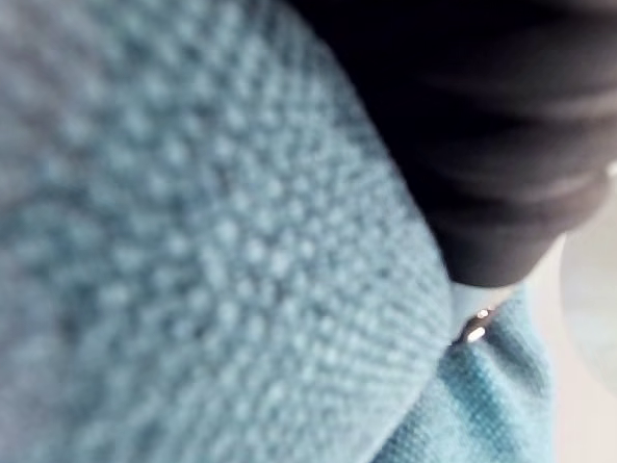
Operator: Compare point (505, 199) with point (216, 333): which one is closer to the camera?
Robot: I'd say point (216, 333).
Operator: Is the gap between the camera and point (526, 188) smaller than 9.2 centimeters? True or false?
Robot: True
Operator: How far does point (96, 237) lie from the point of view of this shot? Roughly is fine.
Robot: 3 centimeters from the camera.
Operator: Please determine how far apart point (505, 199) and point (602, 80) are. Roughly is fine.
Robot: Close to 2 centimeters.
Operator: At what distance from the camera does point (602, 80) appear? Roughly is fine.
Robot: About 5 centimeters.
